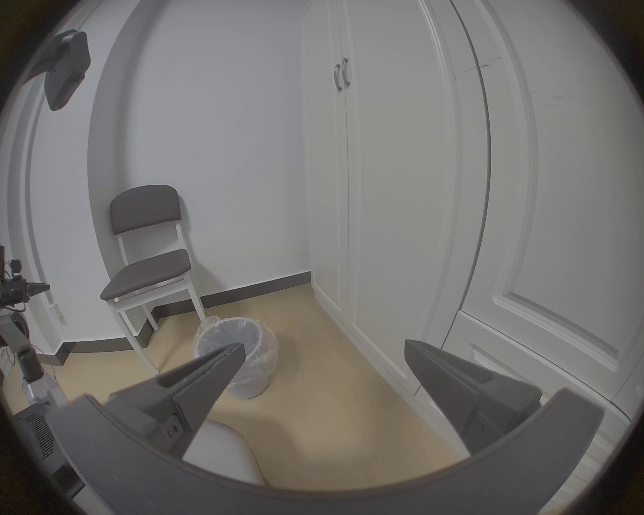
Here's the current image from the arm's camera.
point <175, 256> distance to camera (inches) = 26
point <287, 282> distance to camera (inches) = 49
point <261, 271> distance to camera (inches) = 44
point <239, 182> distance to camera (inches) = 35
